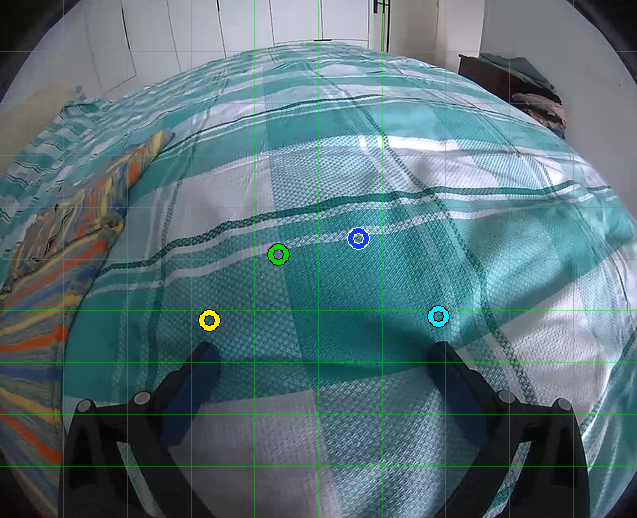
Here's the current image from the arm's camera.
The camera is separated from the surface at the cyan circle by 0.093 m.
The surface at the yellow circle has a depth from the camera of 0.097 m.
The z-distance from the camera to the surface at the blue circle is 0.116 m.
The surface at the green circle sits 0.113 m from the camera.
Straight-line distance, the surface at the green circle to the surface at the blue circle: 0.039 m.
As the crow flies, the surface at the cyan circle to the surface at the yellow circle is 0.098 m.
